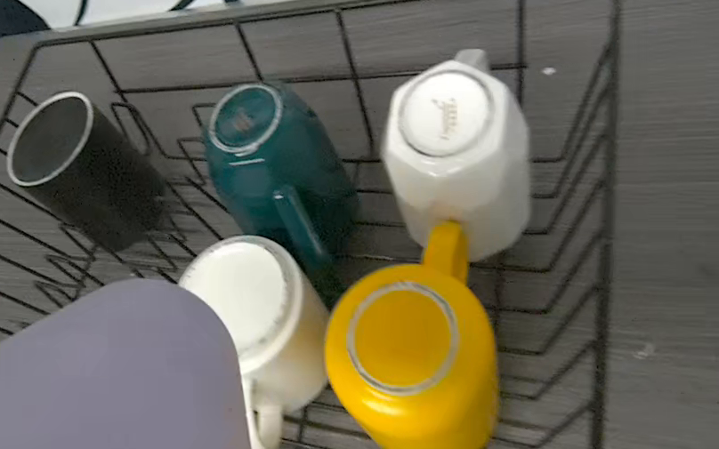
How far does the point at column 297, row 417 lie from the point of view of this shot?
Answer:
15.9 inches or so.
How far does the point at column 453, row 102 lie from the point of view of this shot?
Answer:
12.7 inches or so.
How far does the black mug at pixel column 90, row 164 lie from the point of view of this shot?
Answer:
16.4 inches or so.
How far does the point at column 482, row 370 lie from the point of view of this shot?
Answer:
10.9 inches or so.
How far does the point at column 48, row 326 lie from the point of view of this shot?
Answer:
4.4 inches or so.
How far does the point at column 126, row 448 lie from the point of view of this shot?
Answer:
3.1 inches or so.
